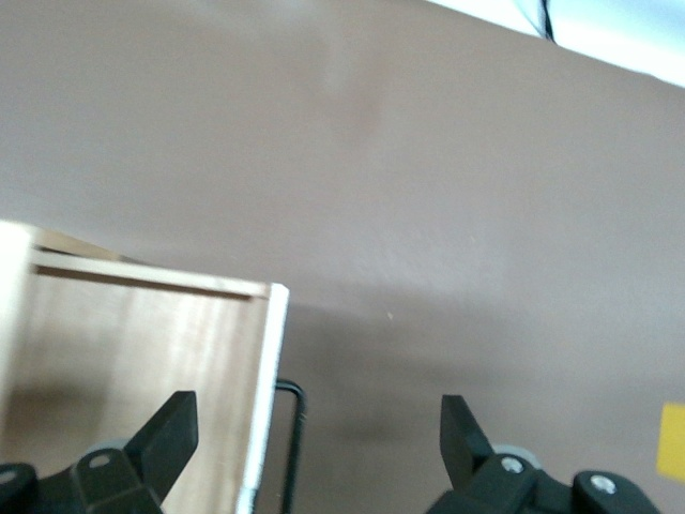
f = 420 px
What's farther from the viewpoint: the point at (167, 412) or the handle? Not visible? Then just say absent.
the handle
